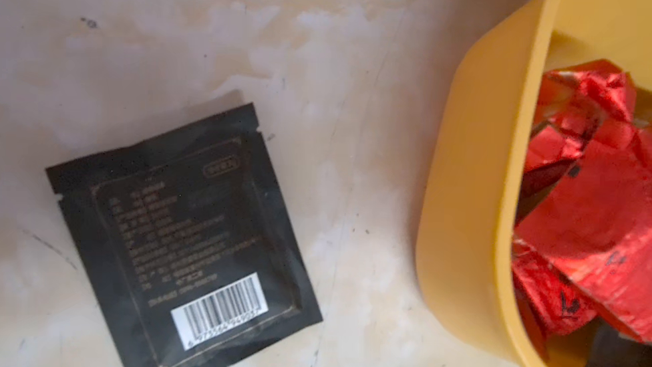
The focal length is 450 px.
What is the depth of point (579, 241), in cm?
16.5
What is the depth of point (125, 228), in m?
0.164
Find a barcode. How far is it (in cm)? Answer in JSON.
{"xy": [226, 307], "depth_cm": 17.6}
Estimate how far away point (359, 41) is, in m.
0.200
